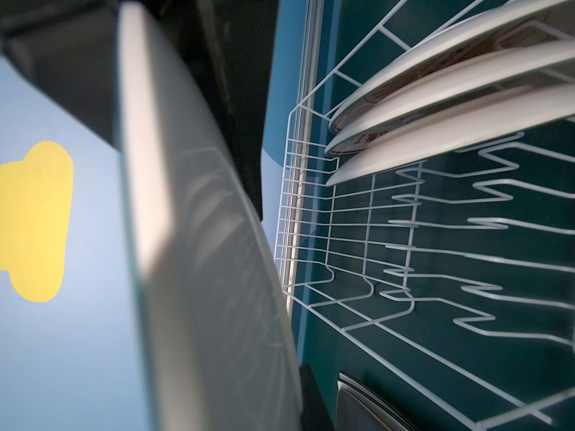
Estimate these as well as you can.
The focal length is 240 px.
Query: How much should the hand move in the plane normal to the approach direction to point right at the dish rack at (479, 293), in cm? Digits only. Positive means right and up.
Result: [+21.0, -6.8]
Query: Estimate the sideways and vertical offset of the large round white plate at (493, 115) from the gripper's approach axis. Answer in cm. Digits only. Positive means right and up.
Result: [+10.4, +8.6]
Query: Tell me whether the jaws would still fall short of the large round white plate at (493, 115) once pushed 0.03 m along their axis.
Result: yes
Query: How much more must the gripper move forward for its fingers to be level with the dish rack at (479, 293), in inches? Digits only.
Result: 5.2
